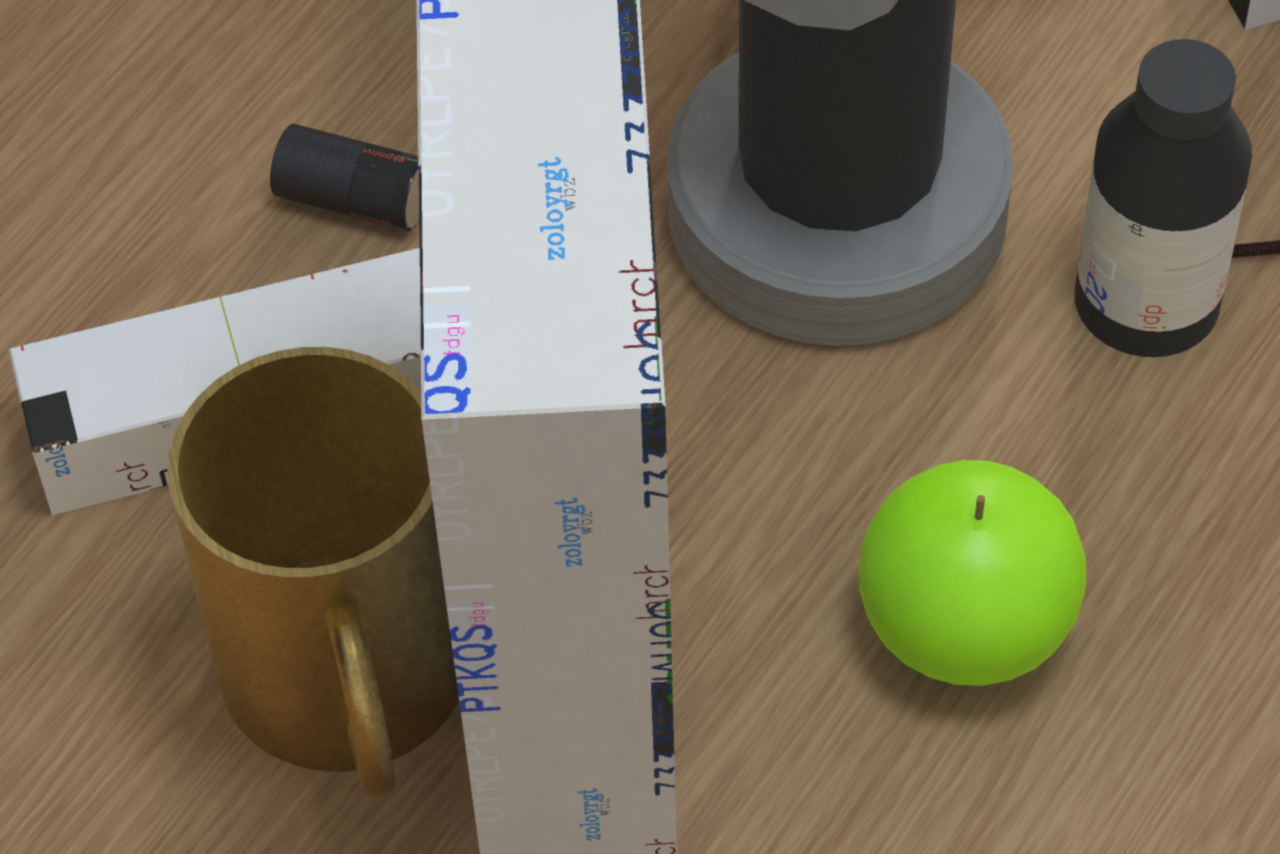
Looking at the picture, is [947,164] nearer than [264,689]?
No

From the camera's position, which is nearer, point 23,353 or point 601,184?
point 601,184

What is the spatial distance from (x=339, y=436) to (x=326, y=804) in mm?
114

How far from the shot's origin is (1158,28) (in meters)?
1.18

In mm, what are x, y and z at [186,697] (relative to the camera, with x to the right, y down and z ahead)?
(-143, 85, 1036)

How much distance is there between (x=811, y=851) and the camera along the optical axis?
100.1 cm

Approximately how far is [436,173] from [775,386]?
1.131ft

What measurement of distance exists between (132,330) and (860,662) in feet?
0.85

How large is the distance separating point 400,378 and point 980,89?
0.27 m

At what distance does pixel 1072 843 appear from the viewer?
1.00 m

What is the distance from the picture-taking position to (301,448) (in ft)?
3.31

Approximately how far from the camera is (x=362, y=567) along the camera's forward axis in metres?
0.93

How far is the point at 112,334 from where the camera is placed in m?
1.07

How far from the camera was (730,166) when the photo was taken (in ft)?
3.63

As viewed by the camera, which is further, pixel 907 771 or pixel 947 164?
pixel 947 164

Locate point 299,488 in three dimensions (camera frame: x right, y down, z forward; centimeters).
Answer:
(-10.6, 1.9, 102.4)

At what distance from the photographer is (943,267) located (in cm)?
108.5
